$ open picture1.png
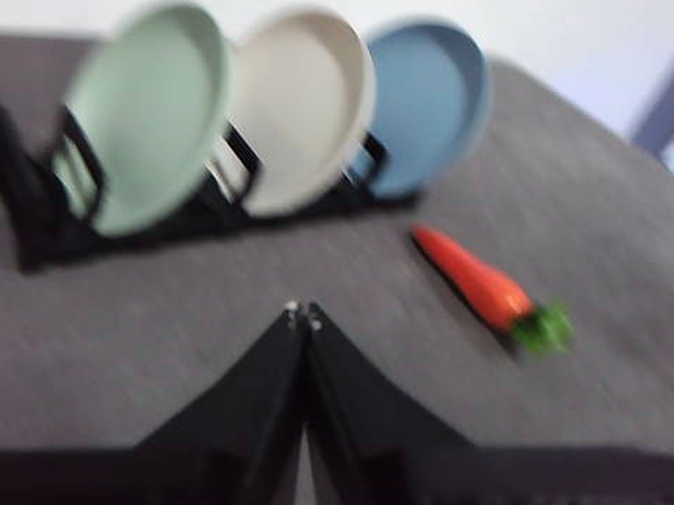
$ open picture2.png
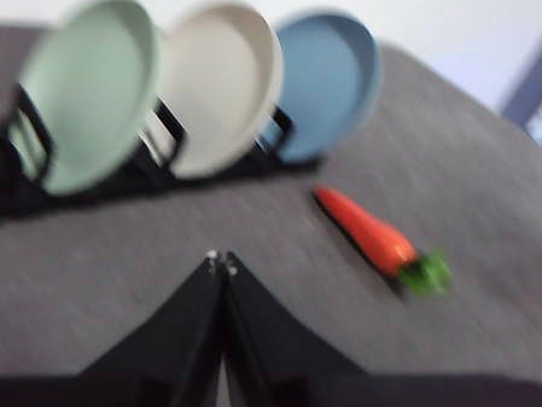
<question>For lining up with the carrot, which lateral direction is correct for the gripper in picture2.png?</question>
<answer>right</answer>
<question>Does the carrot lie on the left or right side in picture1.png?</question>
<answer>right</answer>
